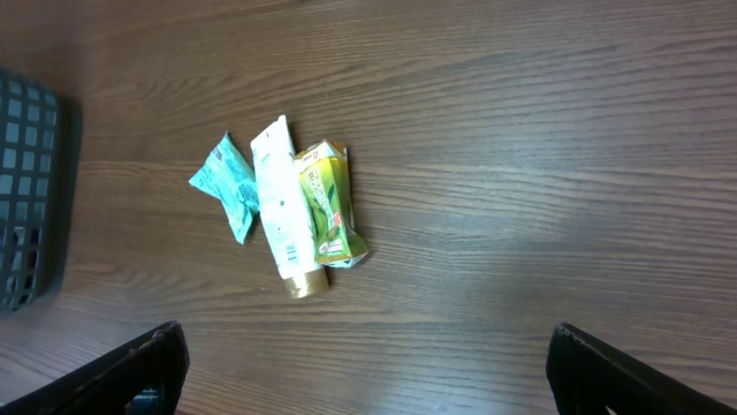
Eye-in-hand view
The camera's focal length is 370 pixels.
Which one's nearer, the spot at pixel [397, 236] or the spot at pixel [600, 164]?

spot at pixel [600, 164]

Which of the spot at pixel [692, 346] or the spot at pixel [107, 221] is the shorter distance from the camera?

spot at pixel [692, 346]

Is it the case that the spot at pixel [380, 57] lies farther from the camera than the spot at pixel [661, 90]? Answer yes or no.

yes

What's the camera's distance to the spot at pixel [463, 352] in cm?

38.9

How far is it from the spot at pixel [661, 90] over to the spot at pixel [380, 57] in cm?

28.2

